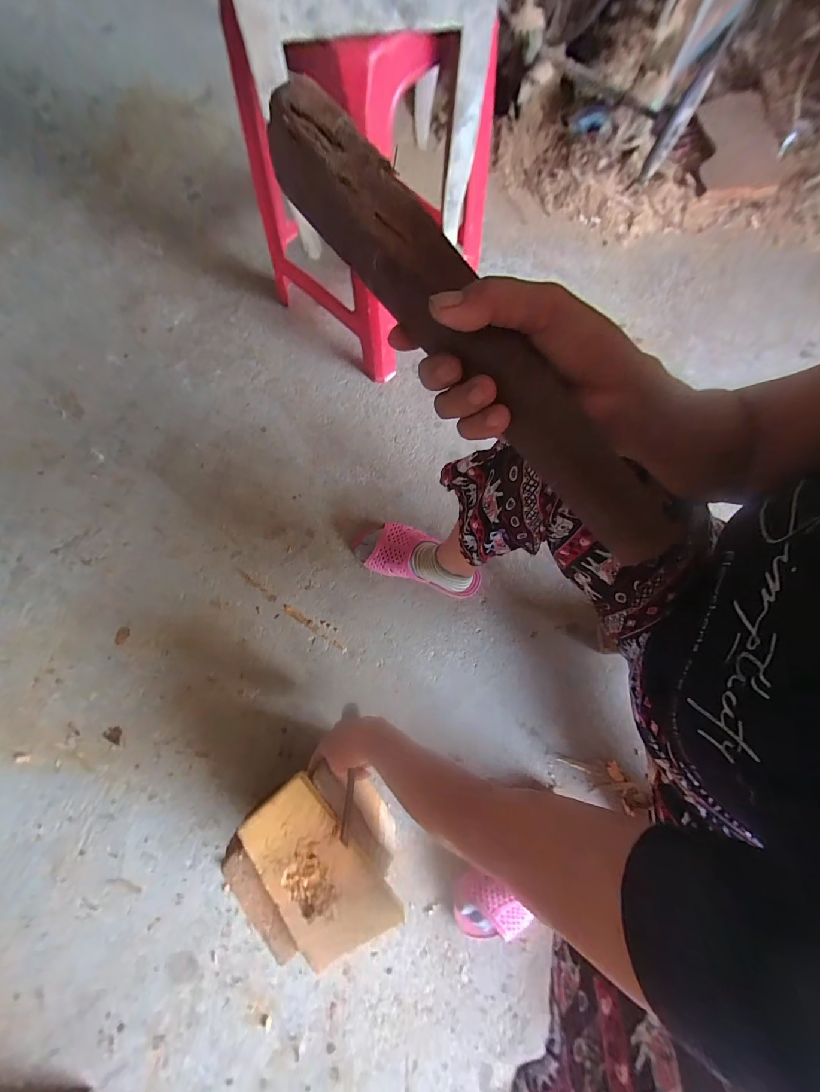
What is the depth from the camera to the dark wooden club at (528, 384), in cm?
20.4
